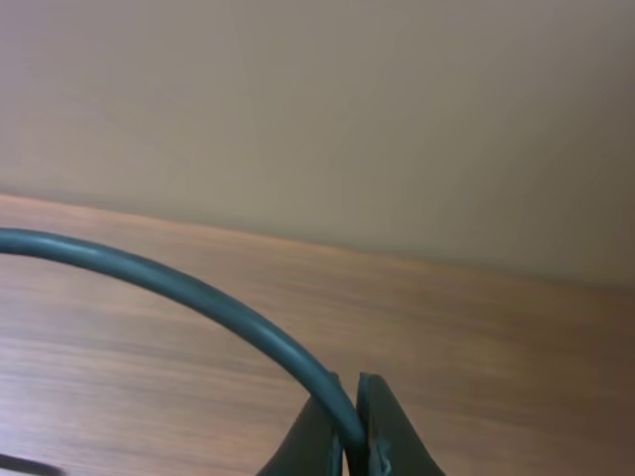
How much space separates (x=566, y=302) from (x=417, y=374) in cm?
28.8

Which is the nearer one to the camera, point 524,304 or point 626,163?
point 626,163

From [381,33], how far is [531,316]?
42.4 cm

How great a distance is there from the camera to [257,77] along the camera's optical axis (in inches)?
20.72

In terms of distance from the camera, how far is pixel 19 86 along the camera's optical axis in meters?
0.571

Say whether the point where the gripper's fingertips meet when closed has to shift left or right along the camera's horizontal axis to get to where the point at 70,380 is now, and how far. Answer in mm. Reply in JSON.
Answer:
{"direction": "left", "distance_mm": 257}

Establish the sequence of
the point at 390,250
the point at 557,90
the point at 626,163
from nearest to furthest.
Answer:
the point at 557,90 < the point at 626,163 < the point at 390,250

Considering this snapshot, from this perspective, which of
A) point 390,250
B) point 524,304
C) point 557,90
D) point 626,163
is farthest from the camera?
point 390,250

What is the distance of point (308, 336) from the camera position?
0.524 metres

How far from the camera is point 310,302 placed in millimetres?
566

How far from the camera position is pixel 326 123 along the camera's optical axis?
55.3 cm

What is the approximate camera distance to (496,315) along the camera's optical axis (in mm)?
576

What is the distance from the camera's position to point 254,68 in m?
0.520

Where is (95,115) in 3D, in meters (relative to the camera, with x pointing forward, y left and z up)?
(0.586, 0.288, 0.160)

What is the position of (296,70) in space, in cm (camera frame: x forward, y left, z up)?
(51.5, 2.3, 20.0)

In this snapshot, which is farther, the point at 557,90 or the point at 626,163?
the point at 626,163

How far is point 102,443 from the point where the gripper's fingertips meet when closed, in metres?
0.407

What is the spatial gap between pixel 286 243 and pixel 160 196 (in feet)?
0.651

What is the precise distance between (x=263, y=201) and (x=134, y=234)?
18.8 cm

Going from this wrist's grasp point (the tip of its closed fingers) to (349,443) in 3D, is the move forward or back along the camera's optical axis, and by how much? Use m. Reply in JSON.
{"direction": "back", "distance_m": 0.023}

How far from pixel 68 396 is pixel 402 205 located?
0.454 meters

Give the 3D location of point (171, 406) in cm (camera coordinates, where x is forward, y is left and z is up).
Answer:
(44.3, 14.5, -16.9)

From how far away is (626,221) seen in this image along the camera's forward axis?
57.6 cm

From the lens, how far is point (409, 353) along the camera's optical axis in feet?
1.689

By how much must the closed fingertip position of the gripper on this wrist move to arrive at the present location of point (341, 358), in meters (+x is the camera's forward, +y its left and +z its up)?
(0.408, -0.021, -0.107)

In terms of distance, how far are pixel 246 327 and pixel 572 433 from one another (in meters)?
0.521
